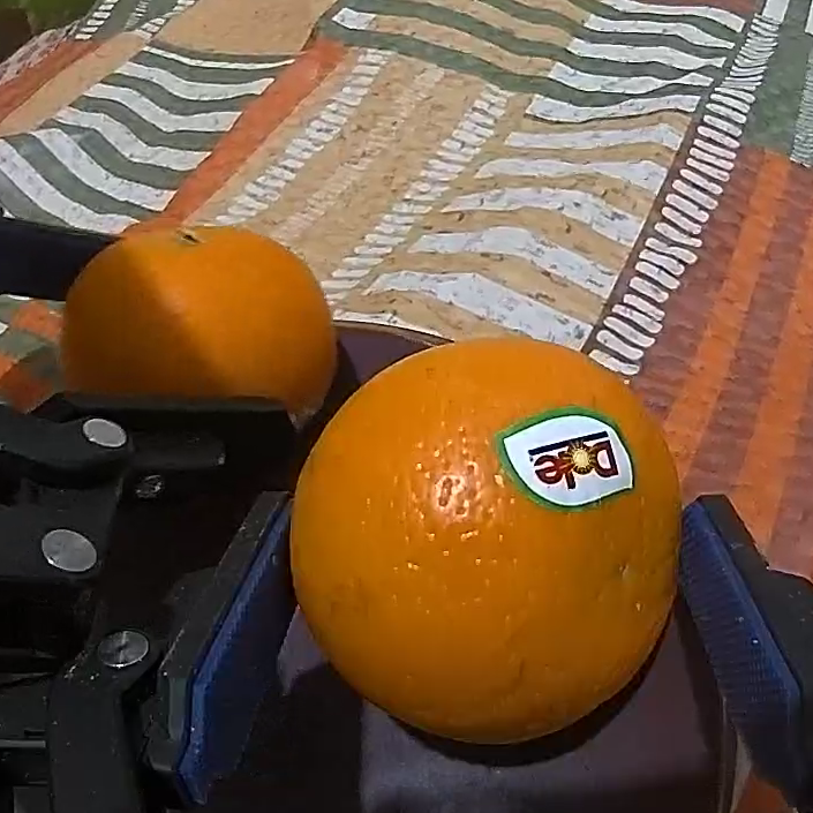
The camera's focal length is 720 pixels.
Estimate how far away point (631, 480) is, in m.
0.100
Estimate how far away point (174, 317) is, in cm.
13.2
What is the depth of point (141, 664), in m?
0.070
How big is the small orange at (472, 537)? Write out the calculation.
True size ≈ 5.8 cm
Edge pixels: (291, 523), (675, 554)
Size in the image = sqrt((675 - 291)^2 + (554 - 523)^2) = 385 px
